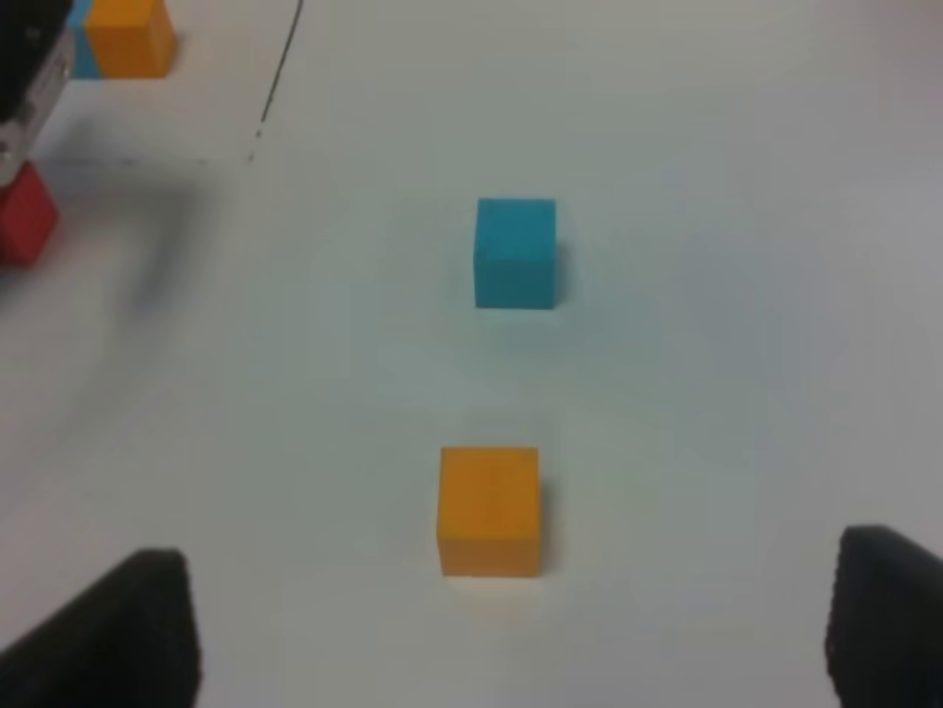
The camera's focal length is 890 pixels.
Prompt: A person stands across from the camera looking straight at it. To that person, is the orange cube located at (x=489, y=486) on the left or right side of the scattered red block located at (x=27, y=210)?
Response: Left.

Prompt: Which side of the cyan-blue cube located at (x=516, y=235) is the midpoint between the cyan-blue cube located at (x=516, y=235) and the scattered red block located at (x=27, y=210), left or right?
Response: Left.

